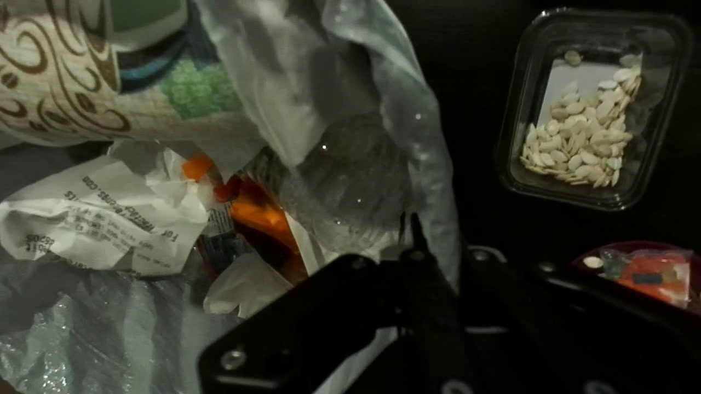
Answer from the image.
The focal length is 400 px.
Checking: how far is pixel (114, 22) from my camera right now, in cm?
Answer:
12.3 cm
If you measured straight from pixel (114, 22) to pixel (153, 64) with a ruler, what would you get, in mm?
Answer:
16 mm
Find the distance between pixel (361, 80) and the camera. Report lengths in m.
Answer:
0.132 m
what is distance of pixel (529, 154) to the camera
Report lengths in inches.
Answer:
18.2 in
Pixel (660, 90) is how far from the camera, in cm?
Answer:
39.4 cm
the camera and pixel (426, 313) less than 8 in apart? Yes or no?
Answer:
Yes
